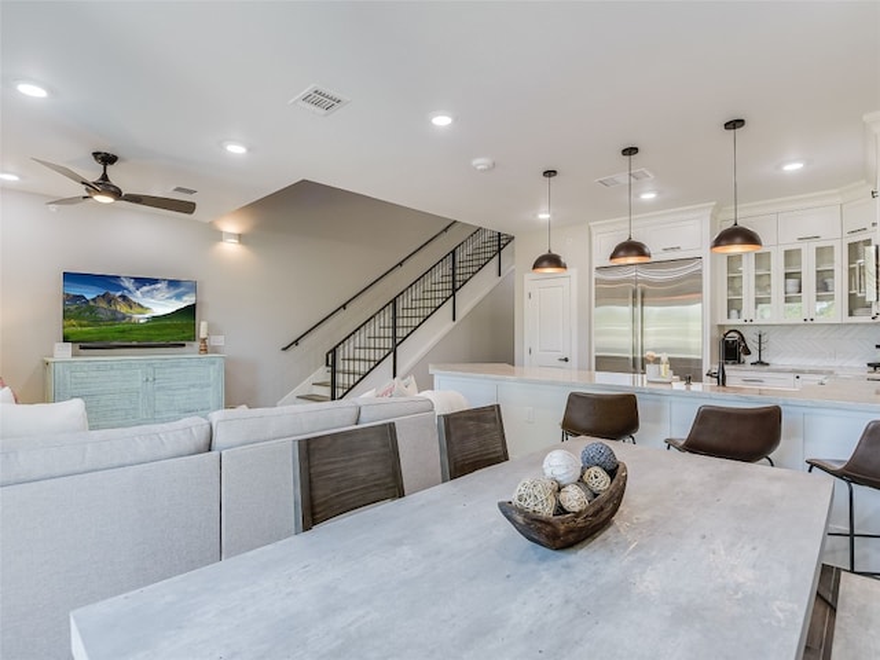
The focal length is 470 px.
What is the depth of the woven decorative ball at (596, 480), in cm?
123.9
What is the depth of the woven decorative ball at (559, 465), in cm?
124.7
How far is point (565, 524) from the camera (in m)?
1.086
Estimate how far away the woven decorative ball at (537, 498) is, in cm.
111.5
